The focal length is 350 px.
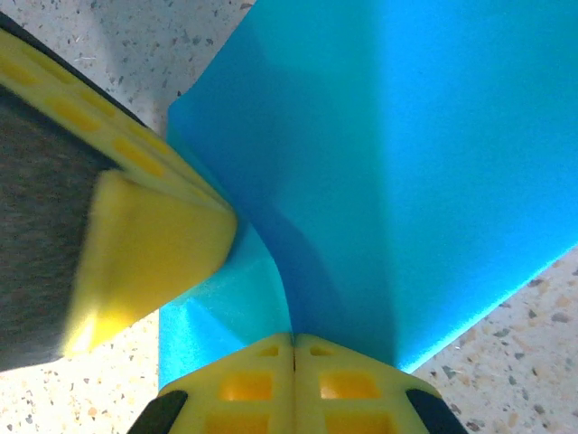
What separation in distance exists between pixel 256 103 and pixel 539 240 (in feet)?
0.252

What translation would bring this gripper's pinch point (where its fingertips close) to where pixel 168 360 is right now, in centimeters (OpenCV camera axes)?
(-3.9, 0.8, 1.4)

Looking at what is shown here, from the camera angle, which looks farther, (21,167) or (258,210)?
(258,210)

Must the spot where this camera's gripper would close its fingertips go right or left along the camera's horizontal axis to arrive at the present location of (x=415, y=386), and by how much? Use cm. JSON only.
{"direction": "right", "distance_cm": 2.2}

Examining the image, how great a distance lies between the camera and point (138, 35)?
117 mm

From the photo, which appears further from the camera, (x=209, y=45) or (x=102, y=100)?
(x=209, y=45)

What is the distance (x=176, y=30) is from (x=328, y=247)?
84 millimetres

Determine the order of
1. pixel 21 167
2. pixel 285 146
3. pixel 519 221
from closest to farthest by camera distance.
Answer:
pixel 21 167 → pixel 519 221 → pixel 285 146

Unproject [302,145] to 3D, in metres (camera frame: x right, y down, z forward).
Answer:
(0.003, -0.020, 0.094)

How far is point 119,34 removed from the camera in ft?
0.393

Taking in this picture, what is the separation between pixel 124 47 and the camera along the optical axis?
0.390ft

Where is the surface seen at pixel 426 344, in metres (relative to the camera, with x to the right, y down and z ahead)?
(0.032, 0.029, 0.081)

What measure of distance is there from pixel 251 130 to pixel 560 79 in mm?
72

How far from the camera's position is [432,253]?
8.2cm

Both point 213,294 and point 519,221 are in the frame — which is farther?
point 213,294

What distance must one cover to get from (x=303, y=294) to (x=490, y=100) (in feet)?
0.207

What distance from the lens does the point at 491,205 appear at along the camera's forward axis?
7.7 cm

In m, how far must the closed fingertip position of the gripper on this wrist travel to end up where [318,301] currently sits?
0.015

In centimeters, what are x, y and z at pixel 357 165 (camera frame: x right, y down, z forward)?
(1.7, -1.4, 8.9)

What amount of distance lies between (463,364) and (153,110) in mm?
113

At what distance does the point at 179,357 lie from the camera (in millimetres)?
105

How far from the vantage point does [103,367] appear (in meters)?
0.121

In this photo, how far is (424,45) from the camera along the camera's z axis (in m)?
0.083

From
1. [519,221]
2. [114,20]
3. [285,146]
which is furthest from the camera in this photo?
[114,20]

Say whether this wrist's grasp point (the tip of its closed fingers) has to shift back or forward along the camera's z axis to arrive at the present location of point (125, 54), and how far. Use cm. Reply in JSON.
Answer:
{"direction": "forward", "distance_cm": 2.6}

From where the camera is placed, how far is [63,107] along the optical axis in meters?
0.056

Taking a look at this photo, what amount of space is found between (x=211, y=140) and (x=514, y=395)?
0.099m
